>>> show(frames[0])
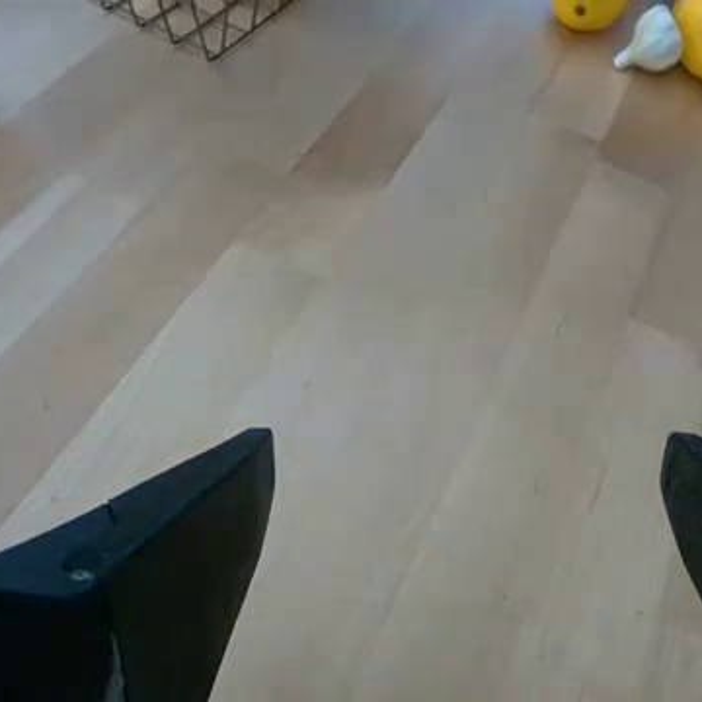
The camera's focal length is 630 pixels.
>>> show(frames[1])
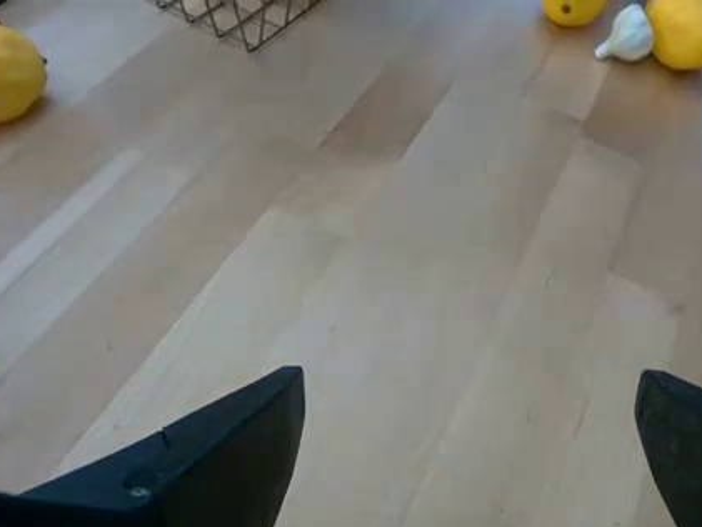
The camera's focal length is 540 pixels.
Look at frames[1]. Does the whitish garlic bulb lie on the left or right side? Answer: Right.
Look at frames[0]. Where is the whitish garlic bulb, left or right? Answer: Right.
